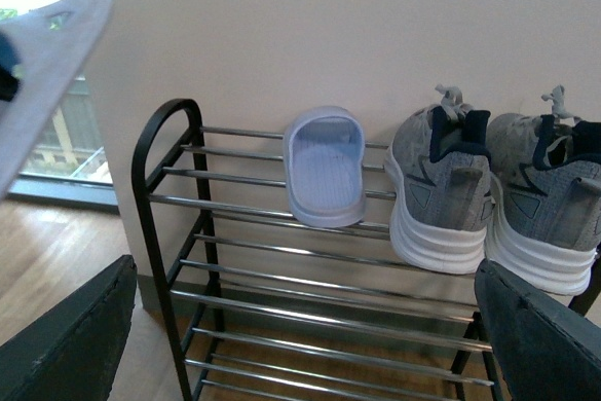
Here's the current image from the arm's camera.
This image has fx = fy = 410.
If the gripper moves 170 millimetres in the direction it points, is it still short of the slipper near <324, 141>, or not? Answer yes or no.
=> Yes.
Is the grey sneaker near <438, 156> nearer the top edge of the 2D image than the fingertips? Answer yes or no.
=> Yes.
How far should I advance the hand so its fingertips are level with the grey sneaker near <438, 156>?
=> In the gripper's forward direction, the gap from the tips to the grey sneaker near <438, 156> measures 22 centimetres.
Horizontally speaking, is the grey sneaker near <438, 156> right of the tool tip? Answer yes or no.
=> Yes.
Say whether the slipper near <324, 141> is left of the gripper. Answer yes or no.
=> No.
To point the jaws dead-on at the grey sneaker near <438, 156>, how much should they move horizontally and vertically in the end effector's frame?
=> In gripper coordinates, pointing the fingers straight at the grey sneaker near <438, 156> calls for a shift of 12 centimetres to the right and 8 centimetres down.
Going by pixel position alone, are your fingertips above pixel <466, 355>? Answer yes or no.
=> Yes.
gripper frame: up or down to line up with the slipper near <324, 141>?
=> To aim directly at the slipper near <324, 141>, the end effector must shift, in its own frame, down.
